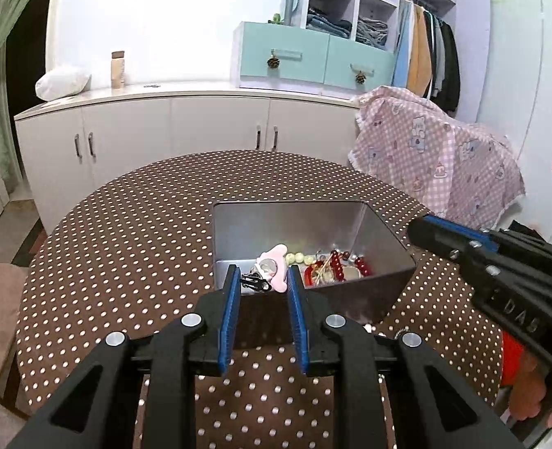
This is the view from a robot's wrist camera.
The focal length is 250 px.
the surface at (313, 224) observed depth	232 mm
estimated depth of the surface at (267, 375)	152 mm
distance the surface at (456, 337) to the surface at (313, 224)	186 mm
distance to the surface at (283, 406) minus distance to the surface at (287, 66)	-760 mm
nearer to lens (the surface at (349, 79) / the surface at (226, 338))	the surface at (226, 338)
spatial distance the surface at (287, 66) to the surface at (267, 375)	1055 mm
